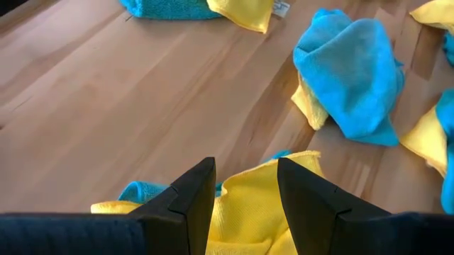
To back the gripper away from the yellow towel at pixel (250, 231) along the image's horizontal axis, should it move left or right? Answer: left
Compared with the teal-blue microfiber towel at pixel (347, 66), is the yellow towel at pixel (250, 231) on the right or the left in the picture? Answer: left
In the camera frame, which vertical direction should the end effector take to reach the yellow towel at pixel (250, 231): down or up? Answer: down
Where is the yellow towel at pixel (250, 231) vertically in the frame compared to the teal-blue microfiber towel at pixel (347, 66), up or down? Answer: down
